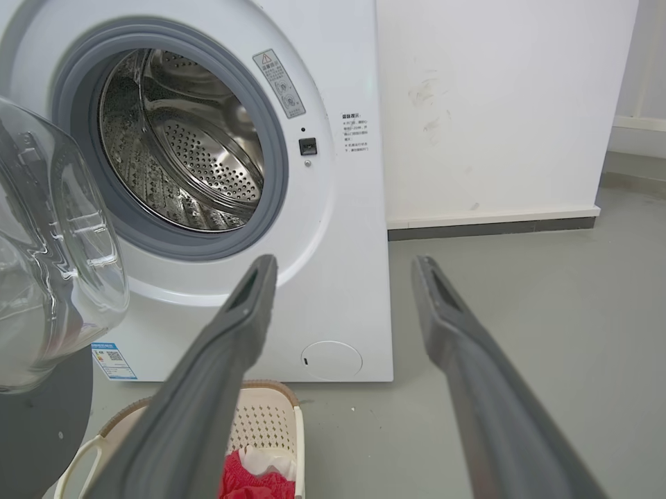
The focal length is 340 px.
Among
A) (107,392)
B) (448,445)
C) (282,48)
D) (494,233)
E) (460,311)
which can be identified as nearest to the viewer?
(460,311)

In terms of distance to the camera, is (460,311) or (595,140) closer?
(460,311)

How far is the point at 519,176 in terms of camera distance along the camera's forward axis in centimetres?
100.8

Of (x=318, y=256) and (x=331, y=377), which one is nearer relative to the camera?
(x=318, y=256)

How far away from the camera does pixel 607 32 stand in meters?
0.809

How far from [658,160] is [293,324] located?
160.0 cm

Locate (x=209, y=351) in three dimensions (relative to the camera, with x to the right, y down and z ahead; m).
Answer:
(-0.029, 0.024, 0.080)

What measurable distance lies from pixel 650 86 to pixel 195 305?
64.83 inches

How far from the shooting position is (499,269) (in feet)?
3.146

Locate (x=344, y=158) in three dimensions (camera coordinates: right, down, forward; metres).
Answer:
(0.014, -0.116, 0.440)

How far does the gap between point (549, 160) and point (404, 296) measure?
1.915 feet

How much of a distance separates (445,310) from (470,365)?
17mm

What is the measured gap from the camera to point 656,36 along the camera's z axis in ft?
3.600

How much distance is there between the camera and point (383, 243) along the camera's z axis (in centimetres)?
49.9

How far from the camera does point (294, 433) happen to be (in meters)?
0.549

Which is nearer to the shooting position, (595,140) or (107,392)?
(107,392)

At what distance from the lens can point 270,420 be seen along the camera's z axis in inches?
22.35

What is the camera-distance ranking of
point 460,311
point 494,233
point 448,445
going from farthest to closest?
point 494,233
point 448,445
point 460,311

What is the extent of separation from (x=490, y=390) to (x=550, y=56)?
1069mm

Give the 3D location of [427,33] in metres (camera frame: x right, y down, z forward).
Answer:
(0.234, -0.541, 0.849)

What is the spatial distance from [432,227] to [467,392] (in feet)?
3.565

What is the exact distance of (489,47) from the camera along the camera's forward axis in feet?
2.792

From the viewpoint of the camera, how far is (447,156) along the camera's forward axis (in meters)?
1.000
